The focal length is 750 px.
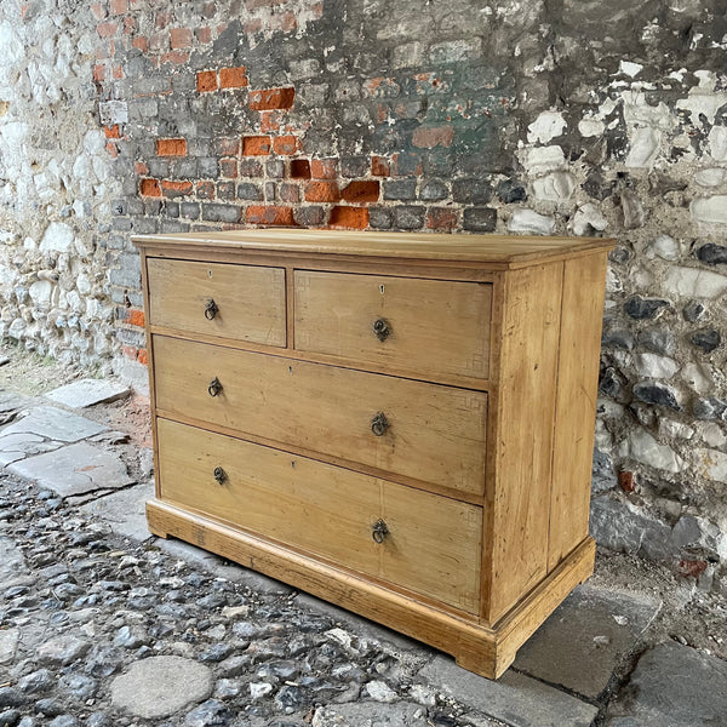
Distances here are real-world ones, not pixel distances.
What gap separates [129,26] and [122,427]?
6.29 ft

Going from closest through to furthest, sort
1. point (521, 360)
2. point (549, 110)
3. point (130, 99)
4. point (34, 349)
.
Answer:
point (521, 360)
point (549, 110)
point (130, 99)
point (34, 349)

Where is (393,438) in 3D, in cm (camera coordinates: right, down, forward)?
(8, 19, 196)

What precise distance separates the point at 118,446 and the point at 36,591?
4.02 ft

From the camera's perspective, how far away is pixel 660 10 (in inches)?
79.4

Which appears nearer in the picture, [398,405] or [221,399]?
[398,405]

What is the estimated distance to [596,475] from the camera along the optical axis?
2.38 metres

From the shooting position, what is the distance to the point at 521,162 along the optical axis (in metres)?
2.35

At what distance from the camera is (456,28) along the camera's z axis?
2.42 m

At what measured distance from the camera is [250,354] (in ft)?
7.36

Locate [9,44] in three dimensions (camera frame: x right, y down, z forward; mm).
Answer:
(-2010, -1810, 4246)

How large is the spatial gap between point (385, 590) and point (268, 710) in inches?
17.5

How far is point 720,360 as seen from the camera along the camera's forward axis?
6.86ft

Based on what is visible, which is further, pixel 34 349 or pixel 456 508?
pixel 34 349

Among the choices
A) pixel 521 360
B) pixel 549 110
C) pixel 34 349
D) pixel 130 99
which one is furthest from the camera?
pixel 34 349

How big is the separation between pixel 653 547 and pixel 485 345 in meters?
1.02

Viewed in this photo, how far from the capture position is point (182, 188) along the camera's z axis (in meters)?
3.48

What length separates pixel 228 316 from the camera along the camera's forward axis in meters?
2.28

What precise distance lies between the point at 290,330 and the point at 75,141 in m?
2.55

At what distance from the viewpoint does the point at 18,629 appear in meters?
2.08

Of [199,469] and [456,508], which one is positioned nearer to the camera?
[456,508]

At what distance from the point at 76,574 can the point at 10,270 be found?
2917 millimetres

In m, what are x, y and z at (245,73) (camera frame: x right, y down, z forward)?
(-0.49, -1.19, 3.08)
